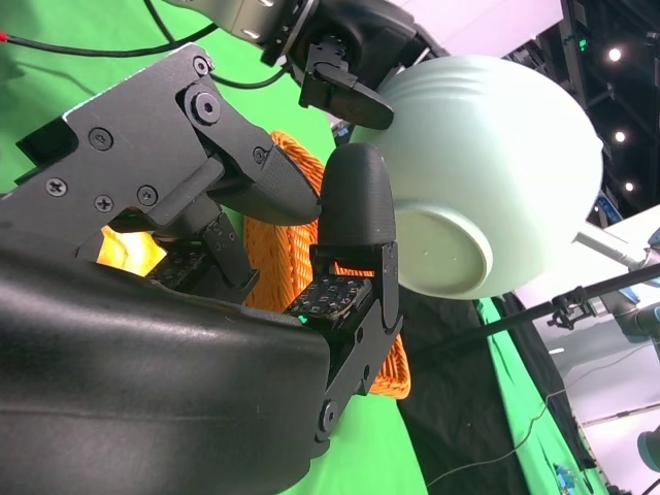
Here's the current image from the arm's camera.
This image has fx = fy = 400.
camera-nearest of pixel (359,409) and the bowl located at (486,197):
the bowl located at (486,197)
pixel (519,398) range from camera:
32.8 inches
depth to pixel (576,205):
10.5 inches
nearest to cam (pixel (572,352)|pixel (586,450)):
pixel (586,450)
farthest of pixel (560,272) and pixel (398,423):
pixel (560,272)
